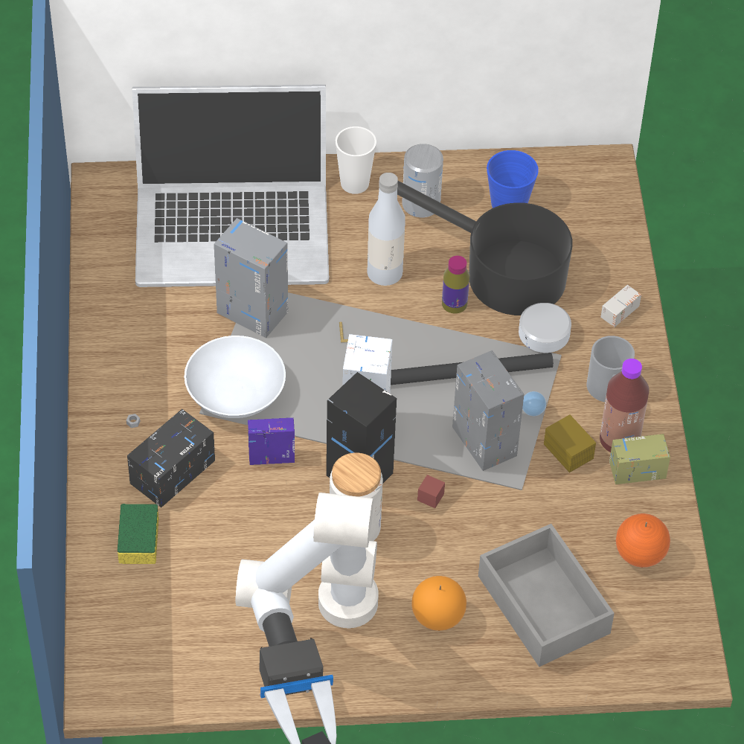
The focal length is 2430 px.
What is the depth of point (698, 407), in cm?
510.6
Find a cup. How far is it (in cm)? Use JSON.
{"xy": [511, 177], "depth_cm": 419.3}
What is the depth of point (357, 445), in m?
3.701
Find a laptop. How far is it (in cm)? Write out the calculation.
Location: (228, 177)
Opposite edges: (137, 187), (325, 183)
Apparent size = sqrt((325 - 137)^2 + (187 - 183)^2) = 188 px
True size: about 32.3 cm
Distance = focal length * true size / apparent size = 2430 * 32.3 / 188 = 417.5 cm
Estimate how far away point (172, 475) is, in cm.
376.0
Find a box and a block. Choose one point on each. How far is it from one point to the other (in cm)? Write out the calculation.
Box: at (251, 277), depth: about 390.0 cm
Block: at (569, 443), depth: about 383.0 cm
Offset across the image: about 57.0 cm
Depth offset = 390.0 - 383.0 = 7.0 cm
Distance = sqrt(offset across the image^2 + depth offset^2) = sqrt(57.0^2 + 7.0^2) = 57.4 cm
